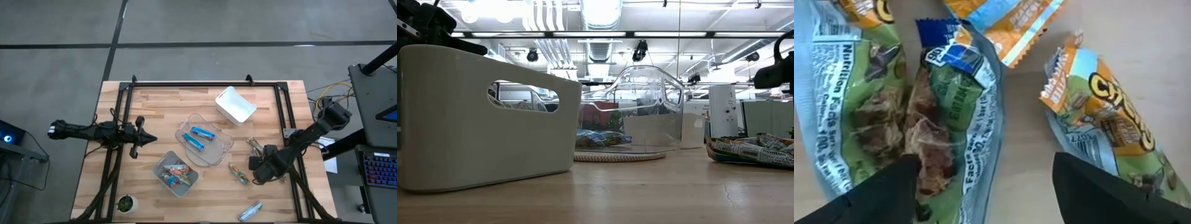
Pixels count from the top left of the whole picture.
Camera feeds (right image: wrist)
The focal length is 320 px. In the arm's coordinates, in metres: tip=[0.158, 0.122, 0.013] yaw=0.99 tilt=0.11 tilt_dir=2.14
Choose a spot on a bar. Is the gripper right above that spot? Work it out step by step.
Bar: at (953, 151)
Going straight down, the gripper lands at: (990, 164)
Gap right in the picture ≈ -0.013 m
Gap up in the picture ≈ 0.006 m
Picture right, in the arm's axes = (cos(yaw), sin(yaw)) = (cos(0.99), sin(0.99)) = (0.549, 0.836)
Picture up, in the arm's axes = (-sin(yaw), cos(yaw)) = (-0.836, 0.549)
Move = gap right · picture right + gap up · picture up = -0.013 · (0.549, 0.836) + 0.006 · (-0.836, 0.549) = (-0.012, -0.008) m
Goal = tip + move = (0.158, 0.122) + (-0.012, -0.008) = (0.146, 0.114) m
Length of the move = √((-0.012)² + (-0.008)²) = 0.014 m
Lined up (within 0.02 m)? 0.014 < 0.02, so yes
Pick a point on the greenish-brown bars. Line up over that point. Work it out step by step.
Greenish-brown bars: at (943, 127)
Going straight down, the gripper lands at: (990, 164)
Gap right in the picture ≈ -0.017 m
Gap up in the picture ≈ 0.014 m
Picture right, in the arm's axes = (cos(yaw), sin(yaw)) = (cos(0.99), sin(0.99)) = (0.549, 0.836)
Picture up, in the arm's axes = (-sin(yaw), cos(yaw)) = (-0.836, 0.549)
Move = gap right · picture right + gap up · picture up = -0.017 · (0.549, 0.836) + 0.014 · (-0.836, 0.549) = (-0.021, -0.007) m
Goal = tip + move = (0.158, 0.122) + (-0.021, -0.007) = (0.137, 0.115) m
Length of the move = √((-0.021)² + (-0.007)²) = 0.022 m
Lined up already (within 0.02 m)? 0.022 ≥ 0.02, so no
